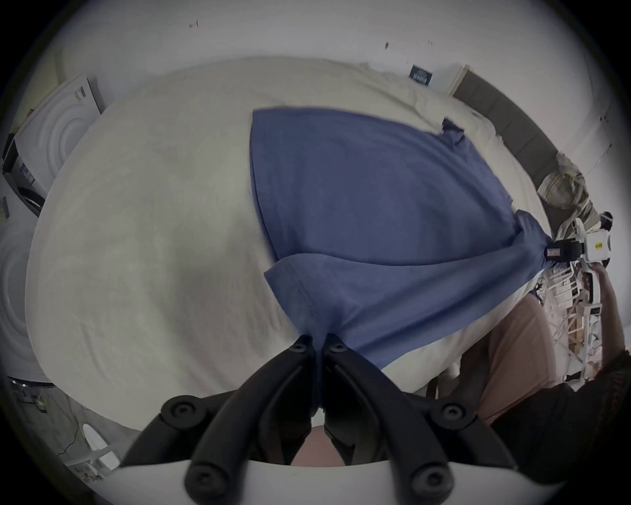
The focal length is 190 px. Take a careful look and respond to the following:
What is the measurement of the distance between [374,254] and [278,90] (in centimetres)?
40.2

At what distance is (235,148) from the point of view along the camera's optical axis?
8.55 inches

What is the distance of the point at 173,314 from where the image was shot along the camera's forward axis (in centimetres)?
13.7

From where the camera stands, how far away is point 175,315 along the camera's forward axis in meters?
0.137

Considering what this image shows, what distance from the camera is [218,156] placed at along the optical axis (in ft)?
0.684

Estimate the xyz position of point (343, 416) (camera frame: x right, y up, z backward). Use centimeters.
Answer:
(1.3, -7.4, -6.4)

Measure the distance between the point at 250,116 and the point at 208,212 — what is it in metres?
0.199

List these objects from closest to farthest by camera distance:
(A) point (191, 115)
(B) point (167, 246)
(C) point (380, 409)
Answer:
(C) point (380, 409), (B) point (167, 246), (A) point (191, 115)

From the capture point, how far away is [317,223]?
185 mm

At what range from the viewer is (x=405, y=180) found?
0.225 meters

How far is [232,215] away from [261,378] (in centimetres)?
16.5

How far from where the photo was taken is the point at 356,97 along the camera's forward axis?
344mm

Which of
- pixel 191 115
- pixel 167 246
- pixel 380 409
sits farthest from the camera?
pixel 191 115

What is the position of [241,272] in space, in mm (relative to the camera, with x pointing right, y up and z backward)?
(-69, -18, -165)

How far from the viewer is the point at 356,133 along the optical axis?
24.1 cm

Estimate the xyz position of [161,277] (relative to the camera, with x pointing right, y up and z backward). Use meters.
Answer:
(-0.155, -0.025, -0.146)

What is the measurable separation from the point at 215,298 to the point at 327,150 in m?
0.217

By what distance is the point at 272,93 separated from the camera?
0.962 feet

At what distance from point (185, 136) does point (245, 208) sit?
199 mm

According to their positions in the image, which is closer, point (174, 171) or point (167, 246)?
point (167, 246)

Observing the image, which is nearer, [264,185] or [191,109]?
[264,185]

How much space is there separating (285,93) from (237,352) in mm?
458

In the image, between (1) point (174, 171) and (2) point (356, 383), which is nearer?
(2) point (356, 383)
